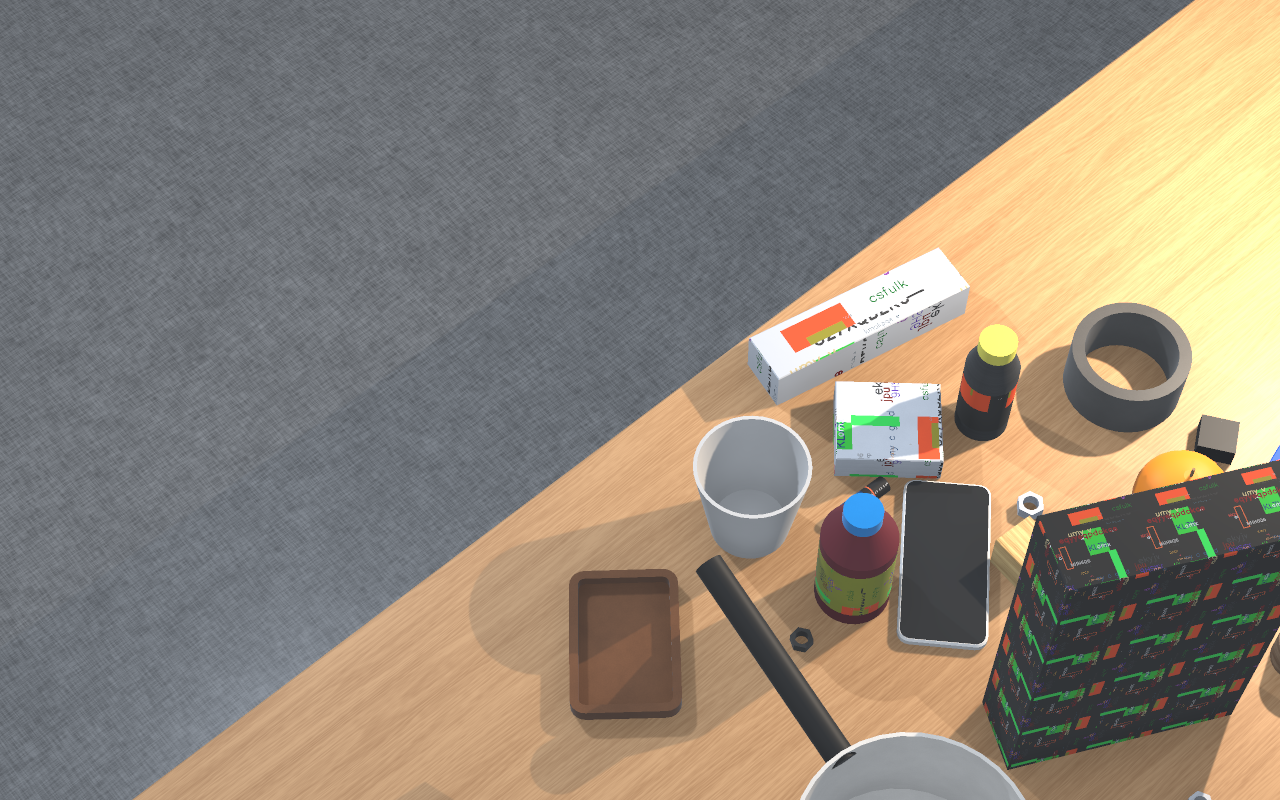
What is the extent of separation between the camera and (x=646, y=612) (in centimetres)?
160.0

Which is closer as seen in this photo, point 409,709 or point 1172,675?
point 1172,675

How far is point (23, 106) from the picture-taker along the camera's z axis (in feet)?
10.154

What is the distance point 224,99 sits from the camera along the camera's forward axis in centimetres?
309.5

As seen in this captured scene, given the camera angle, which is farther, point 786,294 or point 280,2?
point 280,2

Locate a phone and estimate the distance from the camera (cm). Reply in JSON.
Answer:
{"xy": [944, 565], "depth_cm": 161.1}

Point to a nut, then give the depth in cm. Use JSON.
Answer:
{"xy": [801, 633], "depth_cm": 158.6}

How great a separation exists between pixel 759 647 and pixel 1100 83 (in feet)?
2.336

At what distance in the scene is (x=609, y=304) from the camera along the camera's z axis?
2.880 metres

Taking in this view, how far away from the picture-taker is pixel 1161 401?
1651 millimetres

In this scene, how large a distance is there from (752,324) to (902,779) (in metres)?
1.407

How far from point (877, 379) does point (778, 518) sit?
0.698 ft

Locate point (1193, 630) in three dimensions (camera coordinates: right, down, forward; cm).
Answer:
(37.3, 15.5, 138.8)

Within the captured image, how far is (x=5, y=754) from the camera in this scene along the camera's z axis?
8.309 feet

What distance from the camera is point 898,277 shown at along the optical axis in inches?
67.77

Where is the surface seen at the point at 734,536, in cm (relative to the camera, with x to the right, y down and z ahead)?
(7.3, 10.5, 158.7)

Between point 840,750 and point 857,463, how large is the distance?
11.34 inches

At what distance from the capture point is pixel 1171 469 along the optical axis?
1.585 meters

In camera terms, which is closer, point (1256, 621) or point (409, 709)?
point (1256, 621)
